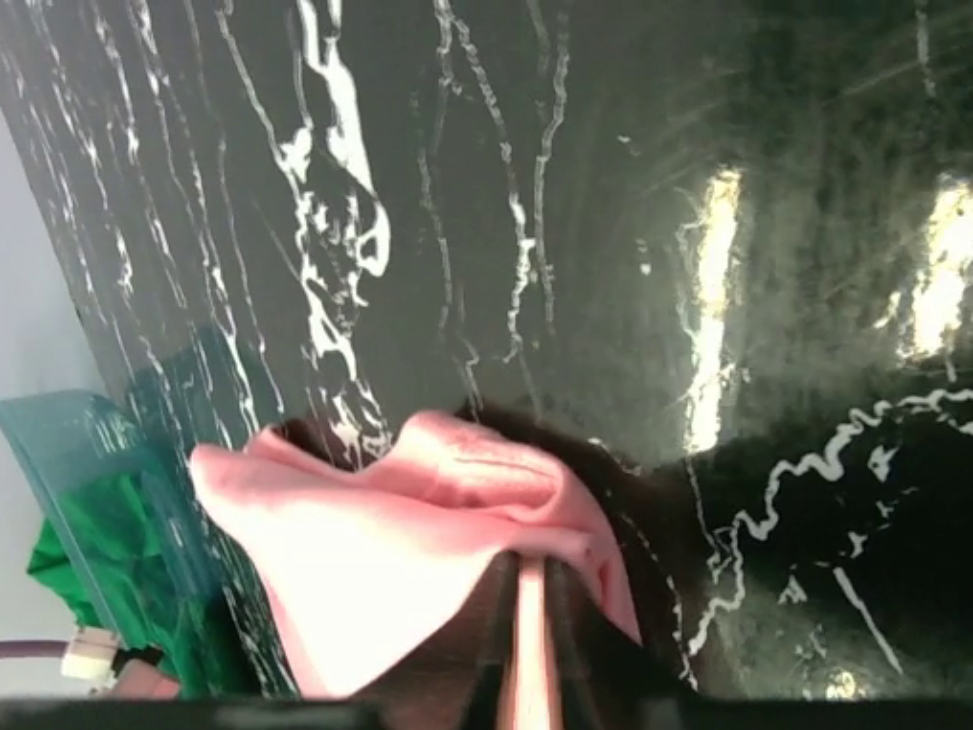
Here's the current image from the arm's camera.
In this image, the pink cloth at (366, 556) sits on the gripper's left.
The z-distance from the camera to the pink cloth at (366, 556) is 0.198 metres.
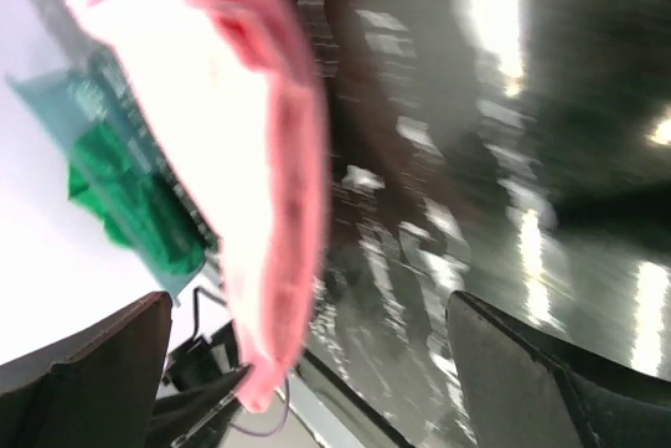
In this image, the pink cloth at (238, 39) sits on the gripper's left.
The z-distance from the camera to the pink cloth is 0.150 metres.
